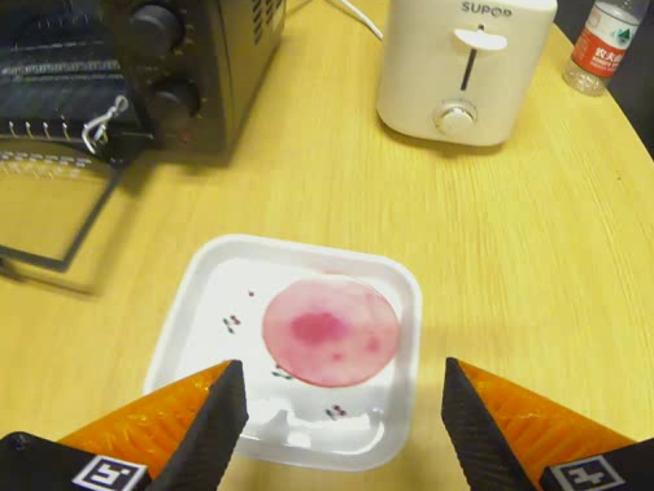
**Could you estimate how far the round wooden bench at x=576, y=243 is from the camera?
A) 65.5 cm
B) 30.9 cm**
B) 30.9 cm

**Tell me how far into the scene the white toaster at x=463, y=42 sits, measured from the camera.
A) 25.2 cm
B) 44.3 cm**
A) 25.2 cm

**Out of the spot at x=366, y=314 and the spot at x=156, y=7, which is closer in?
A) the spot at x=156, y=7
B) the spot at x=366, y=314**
A) the spot at x=156, y=7

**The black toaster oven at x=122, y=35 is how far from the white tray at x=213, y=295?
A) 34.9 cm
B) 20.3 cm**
B) 20.3 cm

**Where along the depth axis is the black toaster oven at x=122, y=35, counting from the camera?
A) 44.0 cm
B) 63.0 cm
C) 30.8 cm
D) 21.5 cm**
D) 21.5 cm

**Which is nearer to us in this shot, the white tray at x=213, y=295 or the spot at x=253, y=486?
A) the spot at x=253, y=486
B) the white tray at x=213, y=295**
A) the spot at x=253, y=486

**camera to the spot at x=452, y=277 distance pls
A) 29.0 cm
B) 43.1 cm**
A) 29.0 cm

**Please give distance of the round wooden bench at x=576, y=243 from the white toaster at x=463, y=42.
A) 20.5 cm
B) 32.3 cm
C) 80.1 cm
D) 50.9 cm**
A) 20.5 cm

